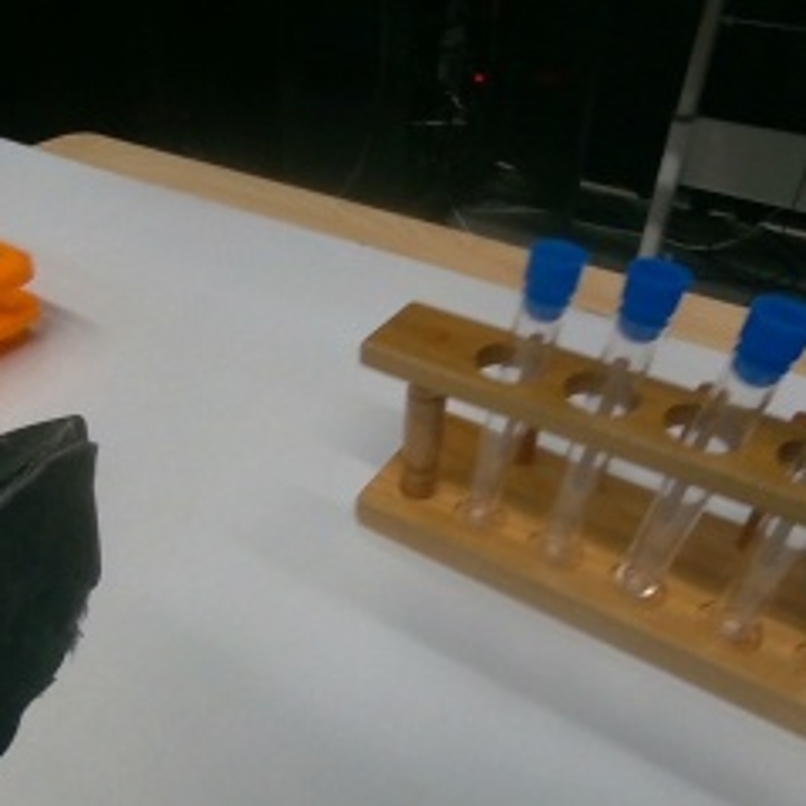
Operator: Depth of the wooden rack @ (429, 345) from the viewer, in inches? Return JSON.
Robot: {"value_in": 9.3}
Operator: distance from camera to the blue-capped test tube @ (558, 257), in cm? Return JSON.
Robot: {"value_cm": 20.2}
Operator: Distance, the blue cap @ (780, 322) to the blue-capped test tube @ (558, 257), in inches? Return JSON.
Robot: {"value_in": 2.3}
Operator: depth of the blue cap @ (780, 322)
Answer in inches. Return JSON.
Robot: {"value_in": 7.0}
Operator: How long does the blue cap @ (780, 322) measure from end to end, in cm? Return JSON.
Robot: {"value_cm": 2.3}
